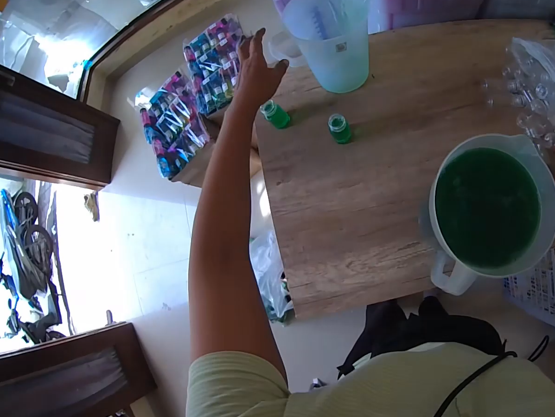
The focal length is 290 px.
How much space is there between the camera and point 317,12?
0.47m

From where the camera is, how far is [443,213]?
32.7cm

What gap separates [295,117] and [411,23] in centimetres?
37.7

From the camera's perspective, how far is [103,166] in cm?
188.3

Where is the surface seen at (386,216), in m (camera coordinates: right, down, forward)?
(0.212, 0.015, 0.534)

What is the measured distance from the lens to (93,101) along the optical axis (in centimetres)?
192.1

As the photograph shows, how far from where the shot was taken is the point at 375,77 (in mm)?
567

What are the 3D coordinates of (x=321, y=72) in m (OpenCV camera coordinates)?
(0.075, -0.275, 0.529)

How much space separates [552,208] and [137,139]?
2.14 m

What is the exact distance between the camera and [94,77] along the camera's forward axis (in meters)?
1.82

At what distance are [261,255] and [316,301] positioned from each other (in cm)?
50.4

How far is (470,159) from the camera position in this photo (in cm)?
30.5

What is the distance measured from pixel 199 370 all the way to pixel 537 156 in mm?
429

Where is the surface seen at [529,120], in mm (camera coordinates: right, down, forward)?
(517, -202, 411)

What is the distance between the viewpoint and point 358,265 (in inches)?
21.30

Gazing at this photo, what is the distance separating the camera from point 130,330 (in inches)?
62.96
